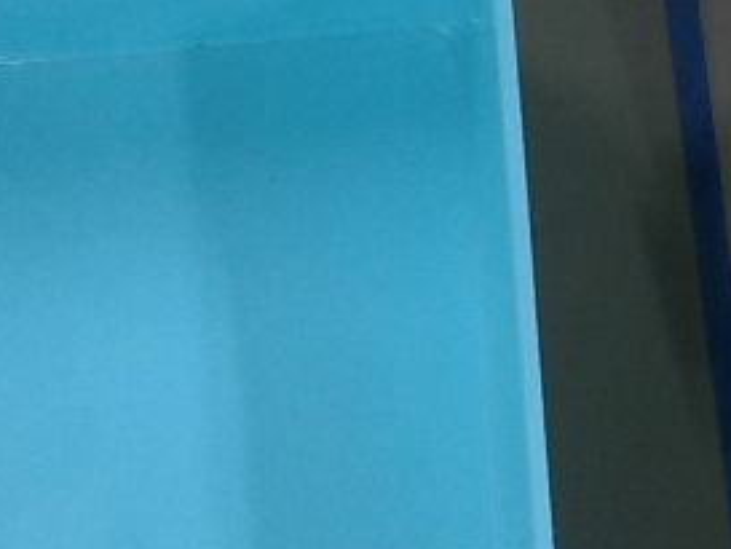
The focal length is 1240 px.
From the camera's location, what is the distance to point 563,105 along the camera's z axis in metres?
0.364

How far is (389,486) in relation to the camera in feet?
1.215

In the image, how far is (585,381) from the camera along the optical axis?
367mm

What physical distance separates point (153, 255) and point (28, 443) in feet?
0.221

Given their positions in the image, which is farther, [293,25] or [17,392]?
[17,392]

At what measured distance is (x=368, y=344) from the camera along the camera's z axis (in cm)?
36.9

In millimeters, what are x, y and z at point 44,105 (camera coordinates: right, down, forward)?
(-95, -50, 371)

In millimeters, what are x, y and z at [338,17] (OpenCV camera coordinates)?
(-7, -72, 344)

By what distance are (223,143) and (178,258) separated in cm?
3.7

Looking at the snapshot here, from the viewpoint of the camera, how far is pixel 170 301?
372 millimetres

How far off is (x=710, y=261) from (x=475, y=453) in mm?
90

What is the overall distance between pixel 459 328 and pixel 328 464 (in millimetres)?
56

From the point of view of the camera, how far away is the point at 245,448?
0.372 meters

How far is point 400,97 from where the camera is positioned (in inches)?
14.34

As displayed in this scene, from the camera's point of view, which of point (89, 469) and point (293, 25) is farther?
point (89, 469)

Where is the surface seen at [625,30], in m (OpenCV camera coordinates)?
(0.077, -0.072, 0.361)

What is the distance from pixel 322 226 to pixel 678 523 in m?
0.137

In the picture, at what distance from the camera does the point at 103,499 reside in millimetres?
376

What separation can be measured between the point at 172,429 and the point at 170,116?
0.305 feet

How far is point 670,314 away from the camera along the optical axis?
36.5cm
